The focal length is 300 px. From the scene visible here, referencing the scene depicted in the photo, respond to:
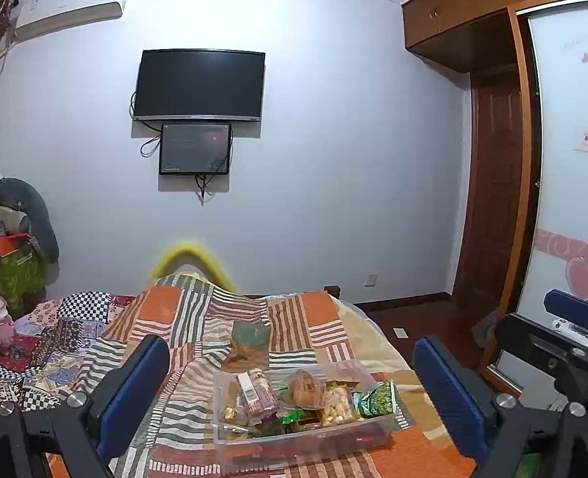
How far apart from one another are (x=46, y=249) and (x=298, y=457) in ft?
5.796

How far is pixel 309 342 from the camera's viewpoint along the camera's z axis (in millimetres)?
792

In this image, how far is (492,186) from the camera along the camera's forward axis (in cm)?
188.0

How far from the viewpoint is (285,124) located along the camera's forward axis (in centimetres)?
169.4

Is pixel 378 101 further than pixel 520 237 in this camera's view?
Yes

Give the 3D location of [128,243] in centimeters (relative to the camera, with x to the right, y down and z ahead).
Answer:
(-97.6, 1.9, 155.7)

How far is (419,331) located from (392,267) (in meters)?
0.531

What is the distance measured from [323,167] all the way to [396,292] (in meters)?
1.158

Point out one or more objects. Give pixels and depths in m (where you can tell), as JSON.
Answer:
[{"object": "pink striped packet", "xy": [256, 392], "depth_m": 0.360}, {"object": "TV", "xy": [199, 85], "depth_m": 1.436}, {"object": "green pea packet", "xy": [377, 399], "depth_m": 0.361}, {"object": "pink toy", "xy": [1, 327]}, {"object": "yellow padded footboard", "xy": [191, 257], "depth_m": 1.676}, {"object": "clear plastic box", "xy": [292, 449]}]

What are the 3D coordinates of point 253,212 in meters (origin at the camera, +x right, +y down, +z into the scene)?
(-0.242, -0.162, 1.754)

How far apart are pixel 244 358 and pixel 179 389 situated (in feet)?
0.739

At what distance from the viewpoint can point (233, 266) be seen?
1787 millimetres

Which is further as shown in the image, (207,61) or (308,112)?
(308,112)

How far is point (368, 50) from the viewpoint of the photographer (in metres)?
1.733

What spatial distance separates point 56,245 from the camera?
1.353 metres

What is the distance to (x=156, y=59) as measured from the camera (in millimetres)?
1319

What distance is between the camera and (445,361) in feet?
0.294

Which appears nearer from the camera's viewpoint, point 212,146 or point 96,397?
point 96,397
